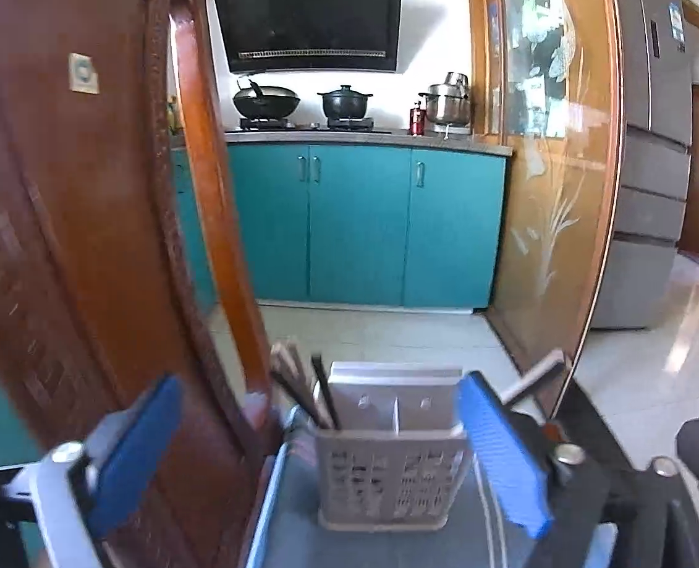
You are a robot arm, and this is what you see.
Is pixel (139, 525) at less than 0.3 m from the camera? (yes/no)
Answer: yes
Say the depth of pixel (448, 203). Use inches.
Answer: 59.0
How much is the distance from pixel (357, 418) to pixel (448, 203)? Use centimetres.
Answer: 131.8
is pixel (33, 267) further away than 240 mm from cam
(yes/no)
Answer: no
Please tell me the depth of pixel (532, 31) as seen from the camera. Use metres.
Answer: 1.086
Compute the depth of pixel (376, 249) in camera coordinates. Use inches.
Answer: 62.0
